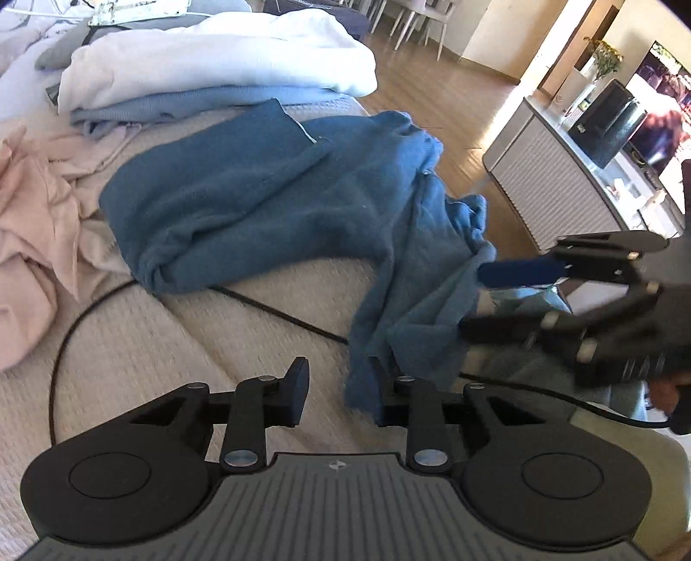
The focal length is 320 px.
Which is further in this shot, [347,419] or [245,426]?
[347,419]

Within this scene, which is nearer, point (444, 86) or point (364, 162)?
point (364, 162)

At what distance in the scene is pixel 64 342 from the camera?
16.4cm

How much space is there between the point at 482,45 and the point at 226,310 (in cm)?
341.9

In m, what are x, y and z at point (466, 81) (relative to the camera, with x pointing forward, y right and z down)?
(1.999, 1.023, -1.627)

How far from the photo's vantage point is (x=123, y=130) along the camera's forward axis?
228 mm

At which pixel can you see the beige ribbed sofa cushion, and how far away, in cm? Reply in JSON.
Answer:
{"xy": [130, 345], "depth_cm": 18.2}

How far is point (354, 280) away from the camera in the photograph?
0.832ft

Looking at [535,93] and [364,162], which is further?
[535,93]

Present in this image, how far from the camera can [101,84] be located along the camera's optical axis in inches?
6.89

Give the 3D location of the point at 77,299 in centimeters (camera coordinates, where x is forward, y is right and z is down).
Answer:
(17.0, -17.9, 0.7)

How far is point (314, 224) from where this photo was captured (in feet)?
0.777

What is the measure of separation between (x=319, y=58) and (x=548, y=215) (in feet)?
2.289

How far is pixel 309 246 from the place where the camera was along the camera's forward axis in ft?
0.770

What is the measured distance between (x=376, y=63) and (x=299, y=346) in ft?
6.458

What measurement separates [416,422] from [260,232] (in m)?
0.185

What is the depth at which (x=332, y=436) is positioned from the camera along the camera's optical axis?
191 mm

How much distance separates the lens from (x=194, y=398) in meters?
0.085
